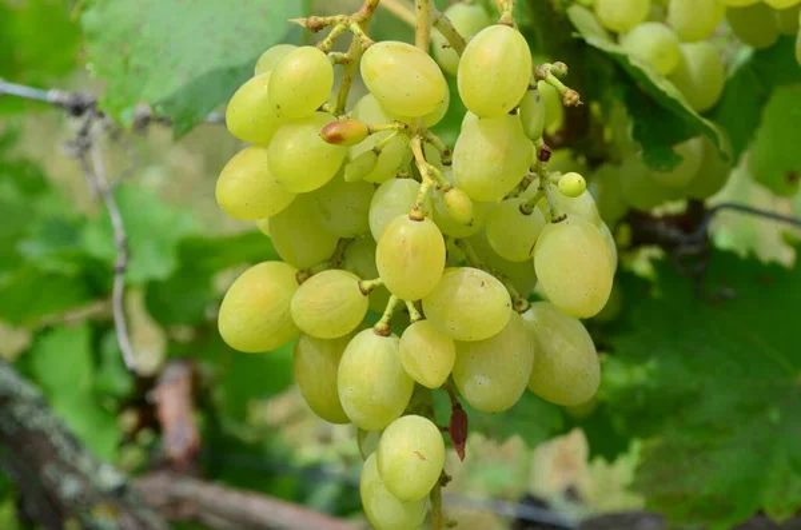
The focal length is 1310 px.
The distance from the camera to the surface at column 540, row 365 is 11.5 inches.
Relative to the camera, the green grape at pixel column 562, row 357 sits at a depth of 11.4 inches.
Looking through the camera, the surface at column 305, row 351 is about 11.9 inches away.
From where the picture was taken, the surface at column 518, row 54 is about 10.5 inches away.
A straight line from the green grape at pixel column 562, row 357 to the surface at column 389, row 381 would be 1.6 inches long.
